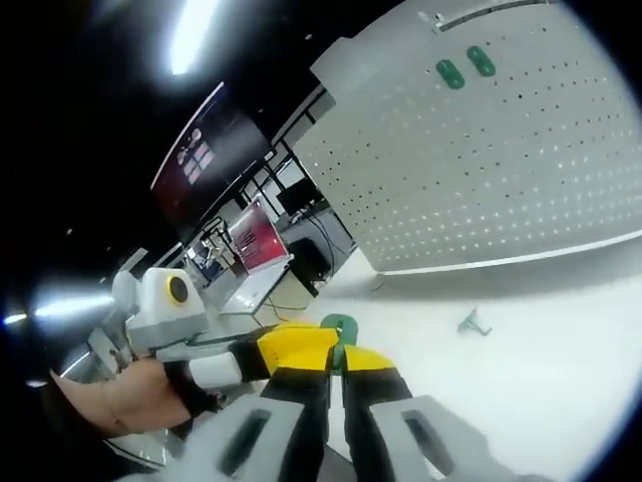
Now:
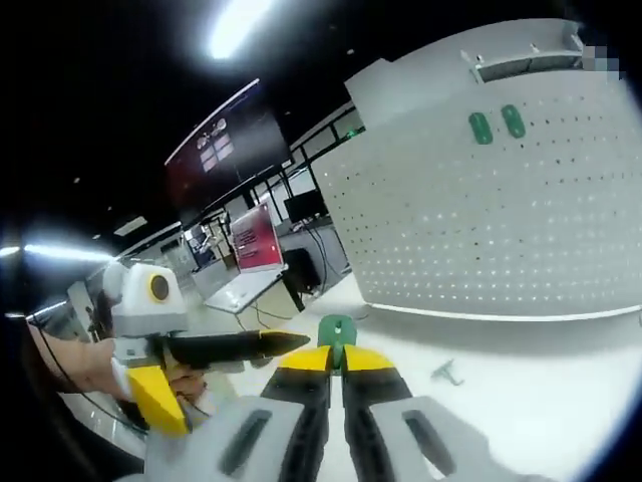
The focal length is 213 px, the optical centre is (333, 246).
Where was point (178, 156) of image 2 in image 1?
[161, 177]
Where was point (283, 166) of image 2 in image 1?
[266, 158]
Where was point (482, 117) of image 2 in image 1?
[449, 64]
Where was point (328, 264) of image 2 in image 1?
[334, 246]
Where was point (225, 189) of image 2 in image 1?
[214, 196]
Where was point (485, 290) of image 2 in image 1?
[492, 234]
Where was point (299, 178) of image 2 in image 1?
[286, 170]
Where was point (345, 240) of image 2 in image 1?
[343, 215]
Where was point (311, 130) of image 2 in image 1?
[288, 121]
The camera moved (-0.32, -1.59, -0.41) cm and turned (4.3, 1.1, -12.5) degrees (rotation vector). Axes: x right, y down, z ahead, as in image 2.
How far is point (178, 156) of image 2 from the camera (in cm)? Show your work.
Match in image 1: (161, 177)
Lens distortion: too large to triangulate
Depth by eye ~ 66.8 cm
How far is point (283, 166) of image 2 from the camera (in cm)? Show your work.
Match in image 1: (266, 158)
Lens distortion: too large to triangulate
Depth by eye ~ 59.3 cm
